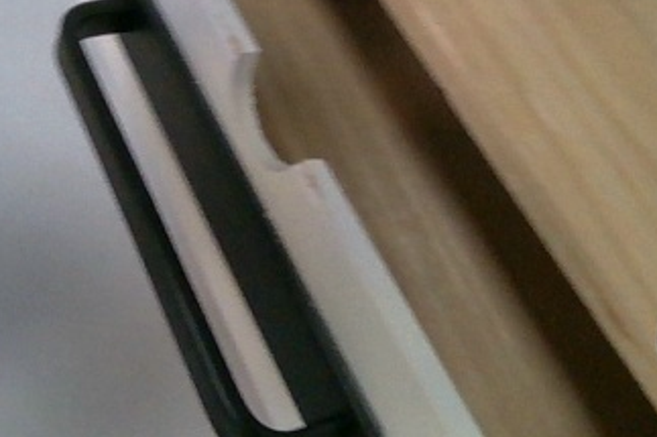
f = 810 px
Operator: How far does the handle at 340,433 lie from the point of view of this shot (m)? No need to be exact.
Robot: ~0.22 meters.
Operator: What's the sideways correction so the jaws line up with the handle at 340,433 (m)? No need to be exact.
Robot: Right 0.02 meters.
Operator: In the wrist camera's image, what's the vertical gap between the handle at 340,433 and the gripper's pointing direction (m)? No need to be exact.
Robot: Down 0.11 meters.
